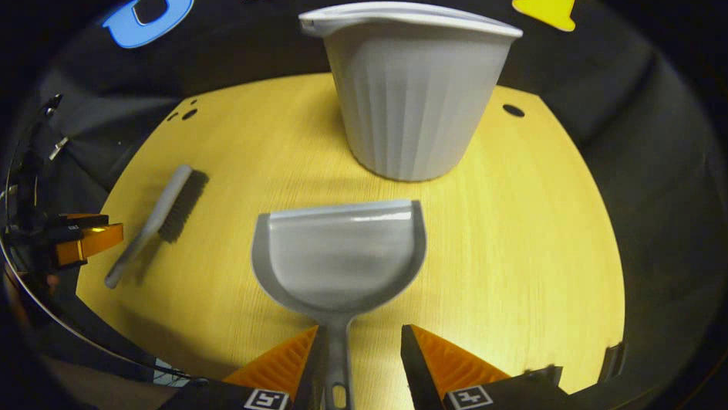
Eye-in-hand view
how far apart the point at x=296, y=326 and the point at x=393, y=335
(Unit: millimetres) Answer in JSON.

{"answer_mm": 107}

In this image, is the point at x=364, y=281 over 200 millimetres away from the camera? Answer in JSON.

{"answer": true}

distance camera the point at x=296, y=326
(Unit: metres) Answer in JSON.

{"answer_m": 0.234}

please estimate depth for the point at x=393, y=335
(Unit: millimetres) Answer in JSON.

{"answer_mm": 224}

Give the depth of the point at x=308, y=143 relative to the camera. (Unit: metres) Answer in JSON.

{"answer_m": 0.398}

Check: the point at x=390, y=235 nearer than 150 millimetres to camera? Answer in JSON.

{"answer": false}

